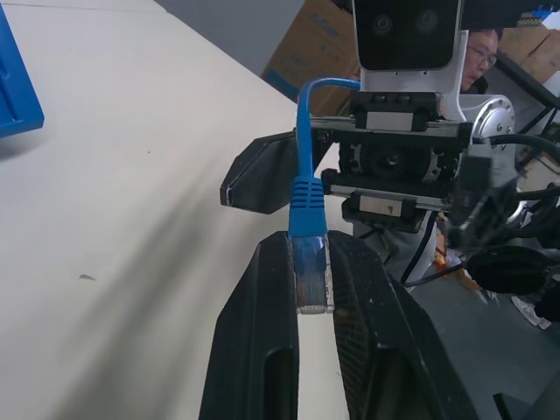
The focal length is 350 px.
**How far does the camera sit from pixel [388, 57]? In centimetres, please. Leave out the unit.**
14.8

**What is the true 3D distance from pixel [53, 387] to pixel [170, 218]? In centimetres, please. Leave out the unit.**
12.1

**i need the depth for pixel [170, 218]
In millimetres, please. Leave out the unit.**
235

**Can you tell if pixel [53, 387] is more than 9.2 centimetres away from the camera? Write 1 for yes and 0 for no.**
1

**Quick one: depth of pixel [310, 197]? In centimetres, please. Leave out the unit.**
10.0

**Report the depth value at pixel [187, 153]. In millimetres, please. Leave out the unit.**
301

